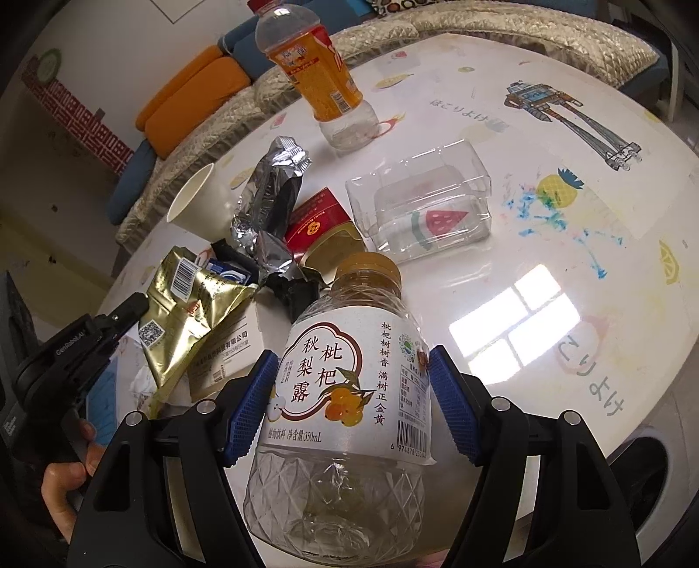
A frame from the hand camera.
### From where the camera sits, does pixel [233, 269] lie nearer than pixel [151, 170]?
yes

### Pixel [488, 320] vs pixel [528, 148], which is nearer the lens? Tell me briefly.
Pixel [488, 320] is nearer.

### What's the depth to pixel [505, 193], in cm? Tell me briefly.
About 17.7 centimetres.

